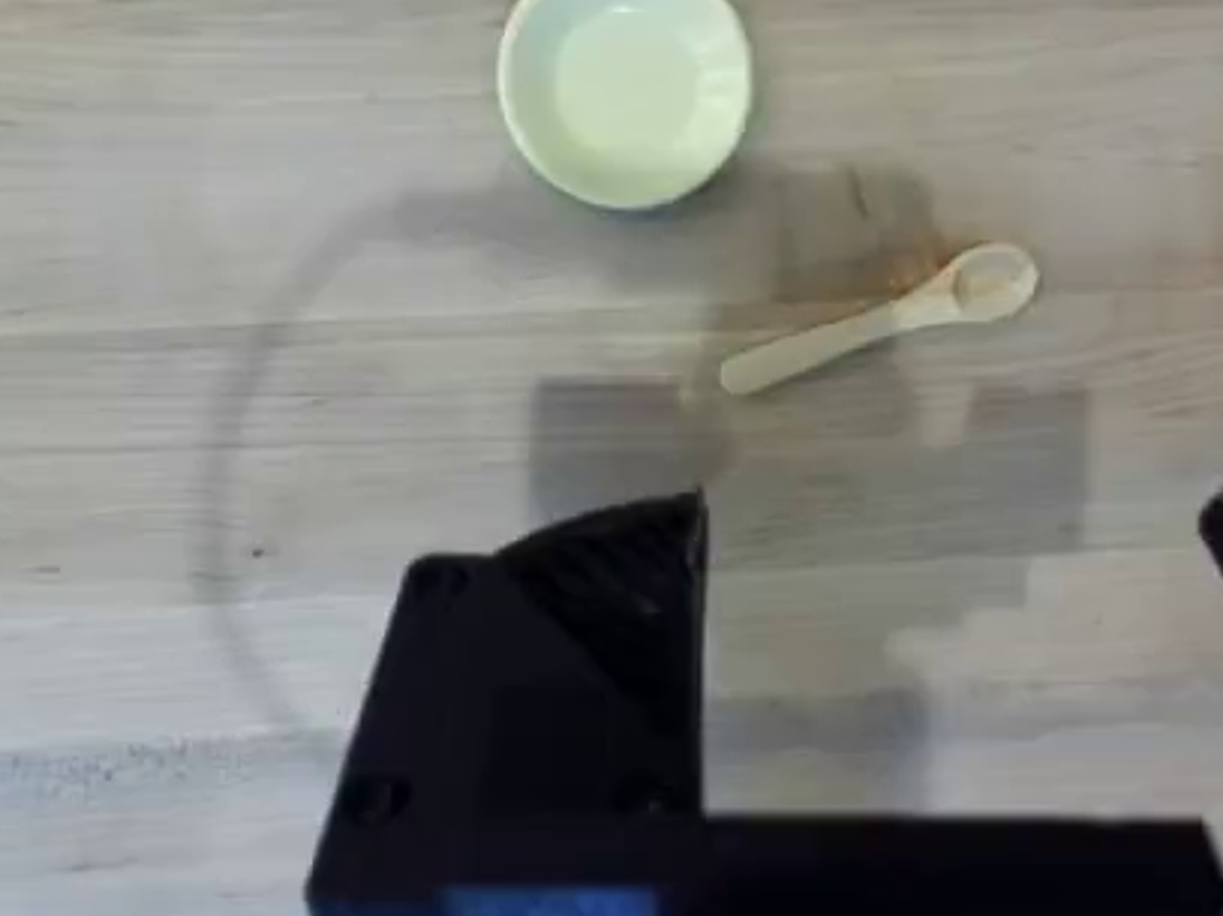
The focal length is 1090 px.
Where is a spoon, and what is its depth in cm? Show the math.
Pixel: (978, 292)
Endpoints: (718, 373), (1034, 267)
Apparent size = sqrt((1034 - 718)^2 + (373 - 267)^2) = 333 px
Real size: about 11.2 cm
Distance from the camera = focal length * real size / apparent size = 1090 * 11.2 / 333 = 36.7 cm
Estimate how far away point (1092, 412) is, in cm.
38.0
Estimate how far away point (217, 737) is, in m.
0.373
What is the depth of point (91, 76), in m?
0.345
